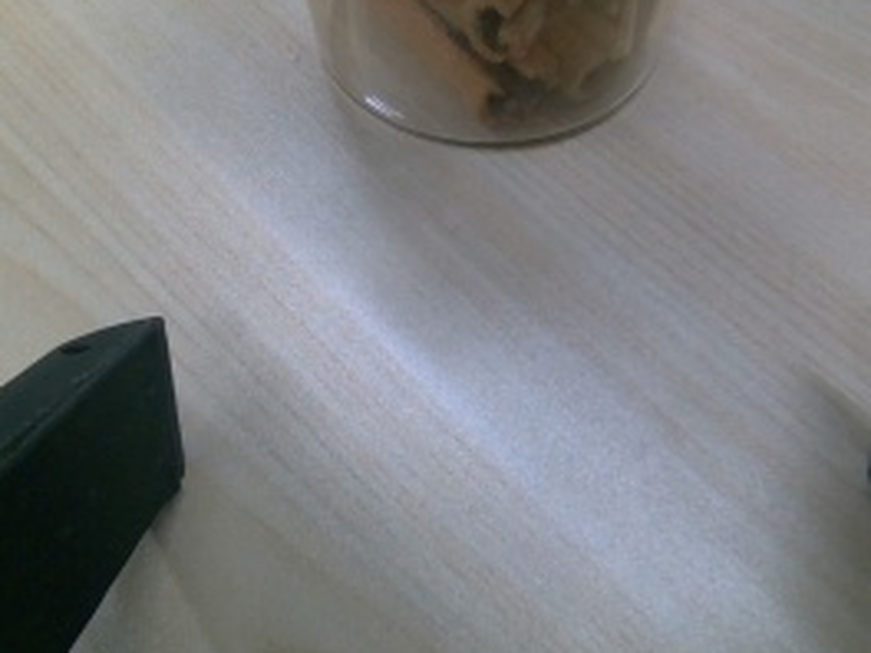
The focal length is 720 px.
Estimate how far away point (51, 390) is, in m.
0.06
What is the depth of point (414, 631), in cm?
8.7
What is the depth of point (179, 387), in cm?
10.1
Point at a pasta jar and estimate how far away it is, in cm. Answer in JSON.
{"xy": [489, 4], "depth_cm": 9.8}
